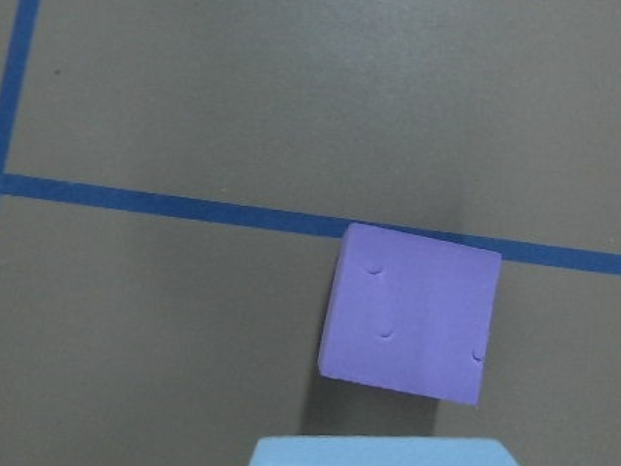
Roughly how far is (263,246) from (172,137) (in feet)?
0.223

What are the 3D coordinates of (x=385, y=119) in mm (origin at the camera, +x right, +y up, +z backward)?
(36, 55, -315)

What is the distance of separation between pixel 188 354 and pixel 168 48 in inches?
5.80

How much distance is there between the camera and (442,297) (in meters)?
0.246

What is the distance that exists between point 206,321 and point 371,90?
136 mm

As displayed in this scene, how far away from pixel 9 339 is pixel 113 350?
4.8cm

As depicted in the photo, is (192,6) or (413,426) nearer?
(413,426)

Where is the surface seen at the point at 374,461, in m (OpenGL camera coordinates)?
(0.013, -0.048, -0.134)

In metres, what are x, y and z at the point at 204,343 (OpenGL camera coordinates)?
(-0.049, -0.051, -0.299)

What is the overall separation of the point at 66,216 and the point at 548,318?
233 millimetres

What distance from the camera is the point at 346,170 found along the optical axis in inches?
12.25

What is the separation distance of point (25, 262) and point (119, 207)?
0.049 metres

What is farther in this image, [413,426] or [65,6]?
[65,6]

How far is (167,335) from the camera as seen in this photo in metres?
0.299

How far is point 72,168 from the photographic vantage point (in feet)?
1.012

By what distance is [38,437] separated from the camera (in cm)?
29.2

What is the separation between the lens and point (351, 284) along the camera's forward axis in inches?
9.68

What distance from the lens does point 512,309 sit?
30.5 cm

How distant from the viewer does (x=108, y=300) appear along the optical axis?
0.301 m

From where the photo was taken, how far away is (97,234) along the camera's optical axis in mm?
305
